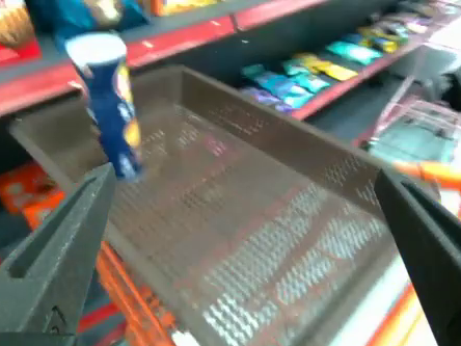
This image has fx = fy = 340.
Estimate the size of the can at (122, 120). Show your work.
Actual size ≈ 20.0 cm
Endpoints: (90, 33), (140, 168)
Size in pixels = √((140 - 90)² + (168 - 33)²) = 144 px
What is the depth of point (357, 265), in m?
0.451
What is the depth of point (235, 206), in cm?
51.4
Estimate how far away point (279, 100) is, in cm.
115.0
